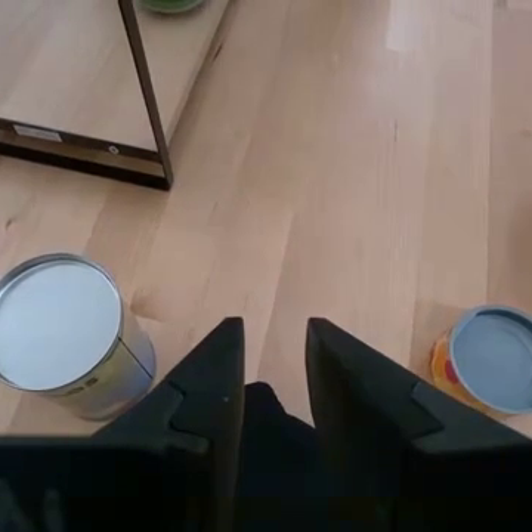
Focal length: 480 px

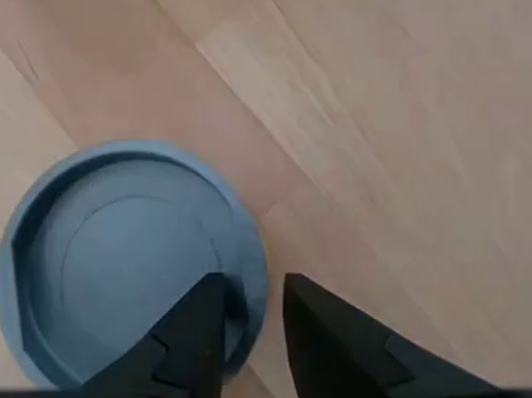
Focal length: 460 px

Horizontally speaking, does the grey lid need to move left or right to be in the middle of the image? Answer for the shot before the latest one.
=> left
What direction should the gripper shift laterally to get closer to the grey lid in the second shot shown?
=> left
